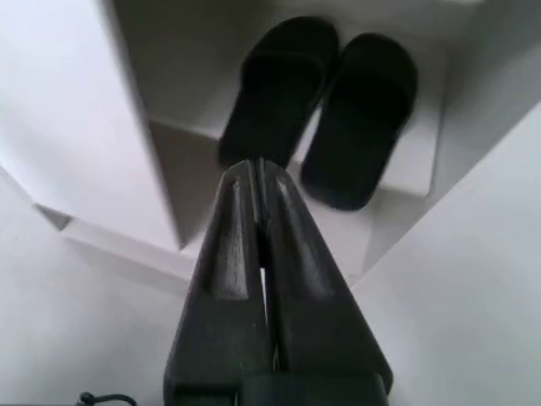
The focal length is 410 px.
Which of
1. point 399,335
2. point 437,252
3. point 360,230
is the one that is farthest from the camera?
point 360,230

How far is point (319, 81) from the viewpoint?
0.475 meters

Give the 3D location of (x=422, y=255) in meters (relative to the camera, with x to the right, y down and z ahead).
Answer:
(0.140, 0.048, 0.401)

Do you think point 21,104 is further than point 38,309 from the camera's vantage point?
No

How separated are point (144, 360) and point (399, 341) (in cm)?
46.1

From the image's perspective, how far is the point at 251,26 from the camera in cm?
52.8

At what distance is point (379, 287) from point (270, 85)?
26.8 cm

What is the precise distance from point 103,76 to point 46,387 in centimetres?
64.2

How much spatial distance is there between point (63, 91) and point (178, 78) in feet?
0.532

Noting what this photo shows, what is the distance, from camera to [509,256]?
0.309m

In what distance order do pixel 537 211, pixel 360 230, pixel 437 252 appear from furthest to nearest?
pixel 360 230 > pixel 437 252 > pixel 537 211

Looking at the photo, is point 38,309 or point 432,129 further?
point 38,309

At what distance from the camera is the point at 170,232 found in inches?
23.43

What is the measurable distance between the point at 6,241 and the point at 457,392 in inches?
32.47

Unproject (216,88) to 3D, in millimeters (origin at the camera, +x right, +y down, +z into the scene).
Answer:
(-66, -139, 486)

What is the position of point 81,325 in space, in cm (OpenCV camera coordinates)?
(-36.0, 23.3, 75.0)

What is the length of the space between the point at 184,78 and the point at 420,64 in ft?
0.960

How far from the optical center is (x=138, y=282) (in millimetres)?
788

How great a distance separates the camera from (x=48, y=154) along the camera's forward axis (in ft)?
1.581

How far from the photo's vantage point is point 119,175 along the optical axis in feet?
1.562

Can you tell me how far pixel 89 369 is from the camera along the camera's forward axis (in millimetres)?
723

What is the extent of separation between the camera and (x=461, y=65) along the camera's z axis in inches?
18.59

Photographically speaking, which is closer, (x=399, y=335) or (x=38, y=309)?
(x=399, y=335)
